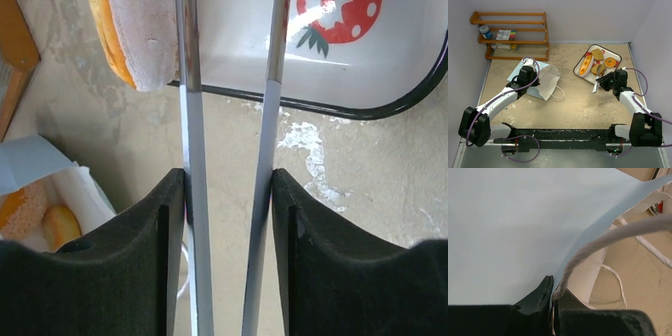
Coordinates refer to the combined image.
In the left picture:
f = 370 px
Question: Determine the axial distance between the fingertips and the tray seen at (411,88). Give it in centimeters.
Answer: About 3.3 cm.

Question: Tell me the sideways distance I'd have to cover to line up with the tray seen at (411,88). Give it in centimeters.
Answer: Right 7.8 cm.

